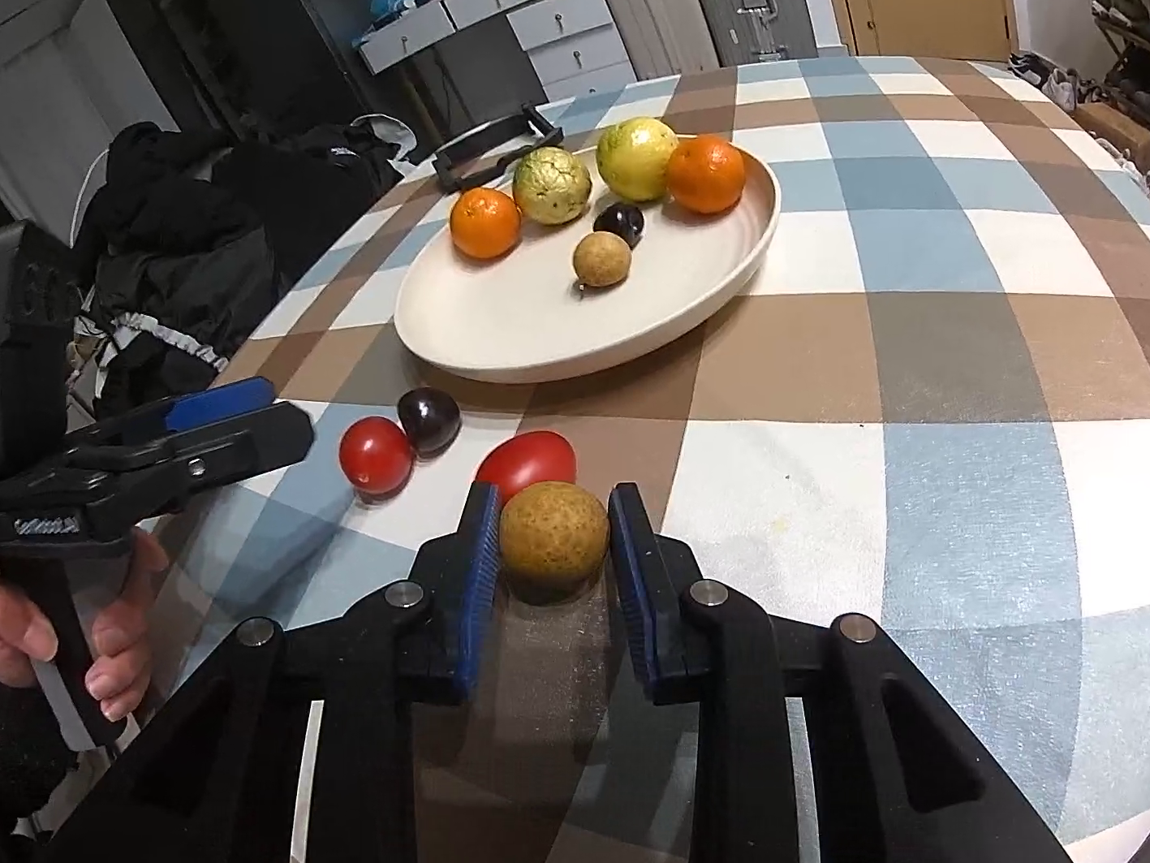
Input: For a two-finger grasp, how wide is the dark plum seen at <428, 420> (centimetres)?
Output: 2.4 centimetres
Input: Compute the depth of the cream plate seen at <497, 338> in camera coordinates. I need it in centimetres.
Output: 23.2 centimetres
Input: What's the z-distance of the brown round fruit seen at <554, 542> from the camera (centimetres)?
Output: 11.3 centimetres
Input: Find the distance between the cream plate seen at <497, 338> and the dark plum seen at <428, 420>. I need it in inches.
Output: 2.4 inches
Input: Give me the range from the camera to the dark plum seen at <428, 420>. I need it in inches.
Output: 7.4 inches
